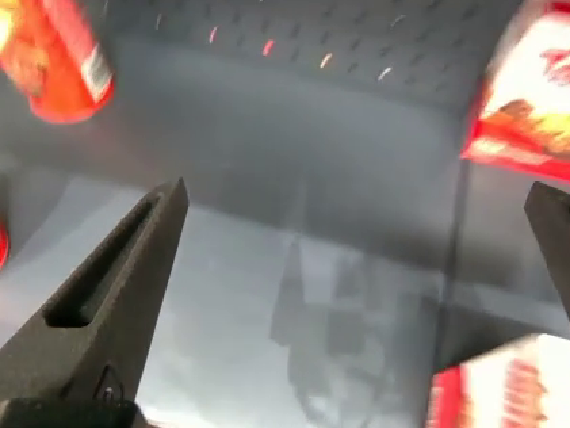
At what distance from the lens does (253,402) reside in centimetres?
28.6

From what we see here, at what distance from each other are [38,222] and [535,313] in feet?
1.221

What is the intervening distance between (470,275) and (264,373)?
163mm

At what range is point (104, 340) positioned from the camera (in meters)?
0.079

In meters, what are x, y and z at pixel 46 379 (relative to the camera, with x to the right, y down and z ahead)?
(-0.035, 0.024, 0.068)

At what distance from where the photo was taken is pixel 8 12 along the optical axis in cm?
28.7

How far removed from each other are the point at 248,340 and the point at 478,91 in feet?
0.835

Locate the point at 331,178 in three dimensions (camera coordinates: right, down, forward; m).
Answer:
(0.039, -0.030, 0.368)

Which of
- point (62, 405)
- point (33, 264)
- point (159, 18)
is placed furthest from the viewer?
point (159, 18)

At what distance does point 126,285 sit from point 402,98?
0.342 meters

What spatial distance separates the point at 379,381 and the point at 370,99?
0.237m

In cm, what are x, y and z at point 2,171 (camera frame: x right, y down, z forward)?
(-22.3, -3.4, 37.3)

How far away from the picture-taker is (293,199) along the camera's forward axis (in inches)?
14.19

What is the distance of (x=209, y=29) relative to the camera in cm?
39.0

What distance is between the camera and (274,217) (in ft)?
1.159

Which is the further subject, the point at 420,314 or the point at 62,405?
the point at 420,314

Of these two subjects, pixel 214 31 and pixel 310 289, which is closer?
pixel 310 289

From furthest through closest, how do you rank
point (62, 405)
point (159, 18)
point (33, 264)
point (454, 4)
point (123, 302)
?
1. point (159, 18)
2. point (33, 264)
3. point (454, 4)
4. point (123, 302)
5. point (62, 405)

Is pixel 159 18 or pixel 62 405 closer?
pixel 62 405

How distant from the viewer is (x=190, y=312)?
0.318 m

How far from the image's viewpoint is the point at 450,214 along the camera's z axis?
0.348 metres

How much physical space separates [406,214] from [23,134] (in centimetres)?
32.5

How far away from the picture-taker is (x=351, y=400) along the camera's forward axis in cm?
28.4
